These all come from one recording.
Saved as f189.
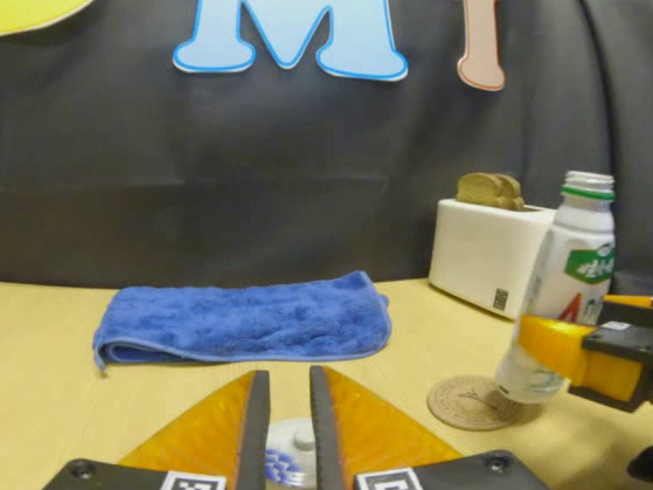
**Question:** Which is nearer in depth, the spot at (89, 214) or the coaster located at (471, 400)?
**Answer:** Of the spot at (89, 214) and the coaster located at (471, 400), the camera is closer to the coaster located at (471, 400).

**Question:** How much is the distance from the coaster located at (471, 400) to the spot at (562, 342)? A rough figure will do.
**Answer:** The estimated distance from the spot at (562, 342) to the coaster located at (471, 400) is 15 cm.

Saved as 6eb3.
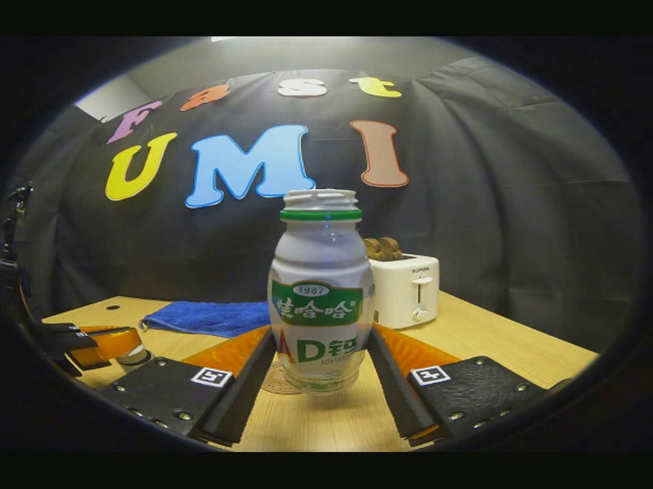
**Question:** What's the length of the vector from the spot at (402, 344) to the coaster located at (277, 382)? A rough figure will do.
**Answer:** The direct distance between the spot at (402, 344) and the coaster located at (277, 382) works out to 18 cm.

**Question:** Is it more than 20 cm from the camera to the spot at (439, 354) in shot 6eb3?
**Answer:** No.

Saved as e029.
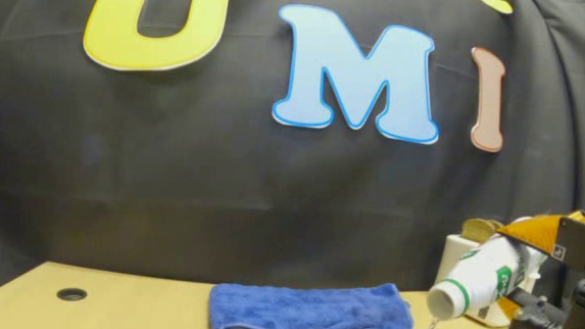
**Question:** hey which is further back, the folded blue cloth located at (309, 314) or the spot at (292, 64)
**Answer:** Out of the folded blue cloth located at (309, 314) and the spot at (292, 64), the one further from the camera is the spot at (292, 64).

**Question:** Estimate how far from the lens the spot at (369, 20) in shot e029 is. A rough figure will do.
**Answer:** Relative to the camera, the spot at (369, 20) in shot e029 sits at a depth of 73 cm.

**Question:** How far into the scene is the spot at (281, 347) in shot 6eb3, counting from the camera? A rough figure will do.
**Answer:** The distance between the lens and the spot at (281, 347) in shot 6eb3 is 11 cm.

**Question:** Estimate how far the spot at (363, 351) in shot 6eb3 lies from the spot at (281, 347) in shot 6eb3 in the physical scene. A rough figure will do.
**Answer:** From the spot at (281, 347) in shot 6eb3 to the spot at (363, 351) in shot 6eb3 it is 6 cm.

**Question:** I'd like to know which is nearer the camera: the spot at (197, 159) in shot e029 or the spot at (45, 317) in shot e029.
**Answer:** Measured from the camera, the closer of the spot at (197, 159) in shot e029 and the spot at (45, 317) in shot e029 is the spot at (45, 317) in shot e029.

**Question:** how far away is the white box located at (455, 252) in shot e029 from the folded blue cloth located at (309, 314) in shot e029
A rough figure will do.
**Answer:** Straight-line distance, the folded blue cloth located at (309, 314) in shot e029 to the white box located at (455, 252) in shot e029: 41 cm.

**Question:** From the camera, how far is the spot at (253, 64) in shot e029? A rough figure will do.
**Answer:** From where the picture was taken, the spot at (253, 64) in shot e029 is about 68 cm away.

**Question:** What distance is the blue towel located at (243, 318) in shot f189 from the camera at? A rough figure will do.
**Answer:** From where the picture was taken, the blue towel located at (243, 318) in shot f189 is about 45 cm away.

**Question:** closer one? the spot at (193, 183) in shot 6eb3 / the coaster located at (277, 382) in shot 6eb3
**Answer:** The spot at (193, 183) in shot 6eb3 and the coaster located at (277, 382) in shot 6eb3 differ in depth, and the closer of them is the coaster located at (277, 382) in shot 6eb3.

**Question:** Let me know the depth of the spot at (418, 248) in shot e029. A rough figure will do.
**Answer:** The camera is separated from the spot at (418, 248) in shot e029 by 75 cm.

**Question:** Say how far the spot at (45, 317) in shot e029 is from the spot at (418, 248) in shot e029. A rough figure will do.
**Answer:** The spot at (418, 248) in shot e029 lies at a distance from the spot at (45, 317) in shot e029 of about 81 cm.

